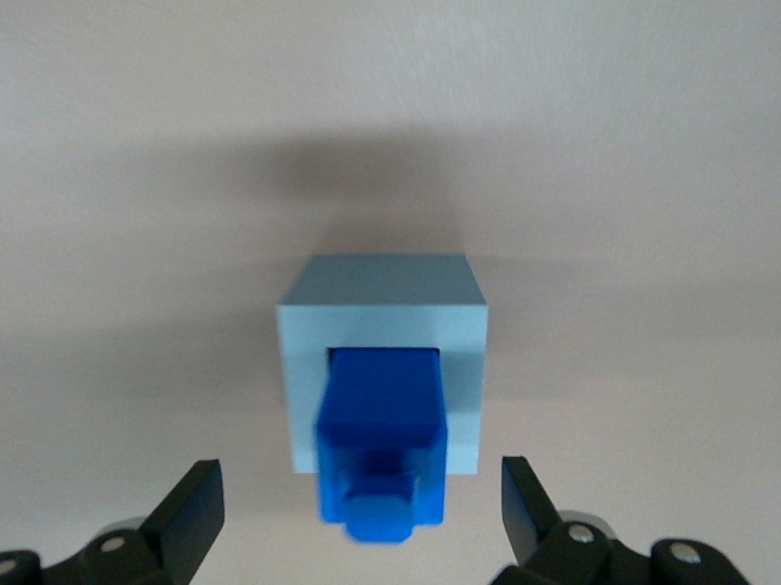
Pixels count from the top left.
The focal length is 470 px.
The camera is 265 mm above the table.
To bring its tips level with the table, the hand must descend 137 mm.
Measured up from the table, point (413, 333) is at 79 mm.
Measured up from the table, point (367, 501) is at 149 mm.
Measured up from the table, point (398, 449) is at 137 mm.
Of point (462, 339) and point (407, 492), point (462, 339) is lower.
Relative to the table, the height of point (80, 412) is 0 mm.
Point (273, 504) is 0 mm above the table.
